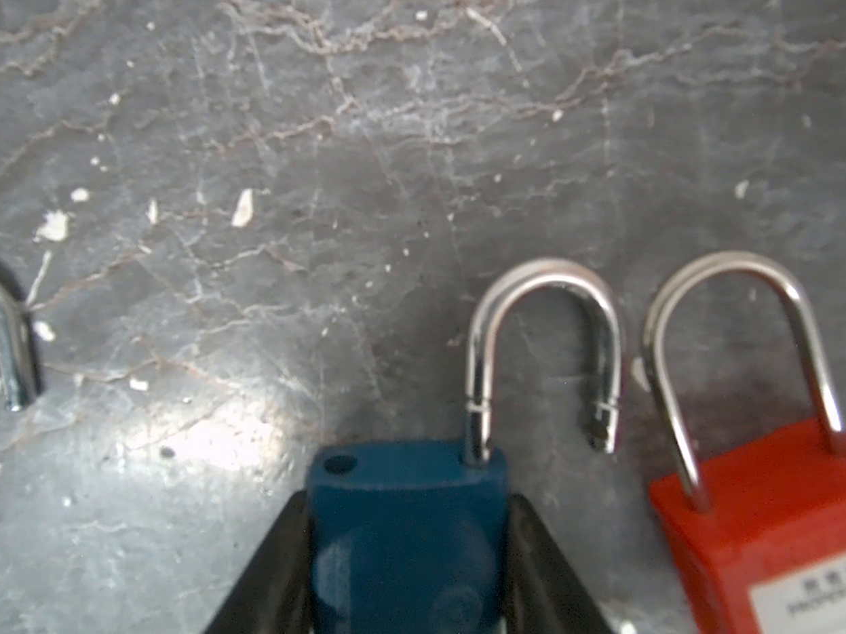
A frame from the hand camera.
Which edge of the image, right or left, should be trimmed inward to remove the red padlock located at (801,551) while keeping the blue padlock located at (411,551)? Right.
If the blue padlock located at (411,551) were mistakenly moved to exactly where the red padlock located at (801,551) is, would it shift to the left or right? Right.
